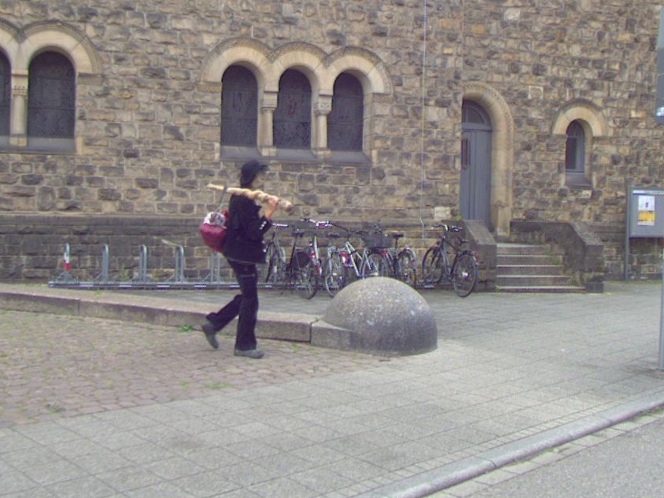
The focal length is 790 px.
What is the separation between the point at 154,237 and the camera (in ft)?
42.2

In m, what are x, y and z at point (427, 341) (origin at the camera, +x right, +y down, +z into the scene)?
(0.99, 0.94, 8.58)

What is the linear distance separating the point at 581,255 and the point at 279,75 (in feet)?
20.8

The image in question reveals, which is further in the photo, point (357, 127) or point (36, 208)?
point (357, 127)

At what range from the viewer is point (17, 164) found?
12103mm

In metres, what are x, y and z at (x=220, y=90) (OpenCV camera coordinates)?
(-1.94, -2.65, 13.51)

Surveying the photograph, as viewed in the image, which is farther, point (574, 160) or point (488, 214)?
point (574, 160)

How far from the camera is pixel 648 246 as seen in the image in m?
18.1

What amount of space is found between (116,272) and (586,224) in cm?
863

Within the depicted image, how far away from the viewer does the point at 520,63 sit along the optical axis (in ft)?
55.1

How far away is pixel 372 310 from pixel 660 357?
294 centimetres

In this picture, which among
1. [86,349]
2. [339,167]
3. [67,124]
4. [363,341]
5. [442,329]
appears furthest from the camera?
[339,167]

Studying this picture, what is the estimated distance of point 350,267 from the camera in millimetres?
13450

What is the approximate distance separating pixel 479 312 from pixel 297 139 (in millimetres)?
4930

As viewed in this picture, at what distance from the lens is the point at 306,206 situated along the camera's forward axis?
13956 millimetres

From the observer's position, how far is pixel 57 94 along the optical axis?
1264 centimetres

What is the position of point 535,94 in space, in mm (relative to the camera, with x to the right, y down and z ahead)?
(4204, -3122, 16972)

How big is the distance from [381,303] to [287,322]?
3.38 feet

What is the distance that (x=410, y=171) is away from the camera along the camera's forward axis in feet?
48.4

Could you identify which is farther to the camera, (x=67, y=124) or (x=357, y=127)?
(x=357, y=127)

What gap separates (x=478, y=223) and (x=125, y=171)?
6230 mm

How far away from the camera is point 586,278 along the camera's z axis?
588 inches

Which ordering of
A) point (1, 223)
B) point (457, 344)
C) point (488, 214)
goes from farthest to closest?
point (488, 214) > point (1, 223) > point (457, 344)
